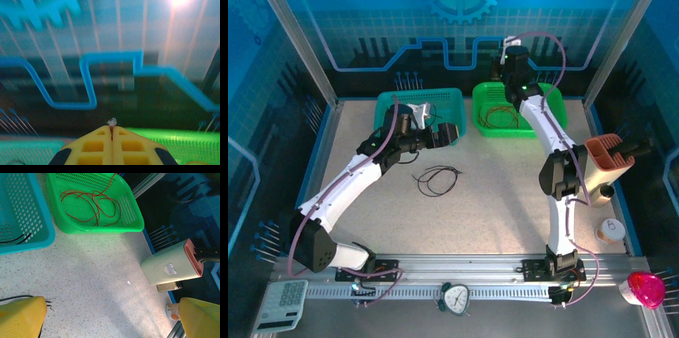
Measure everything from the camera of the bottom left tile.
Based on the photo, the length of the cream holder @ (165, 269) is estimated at 20.2 cm.
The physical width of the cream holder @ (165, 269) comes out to 13.3 cm.
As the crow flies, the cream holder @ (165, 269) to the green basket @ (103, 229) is 30.6 cm.
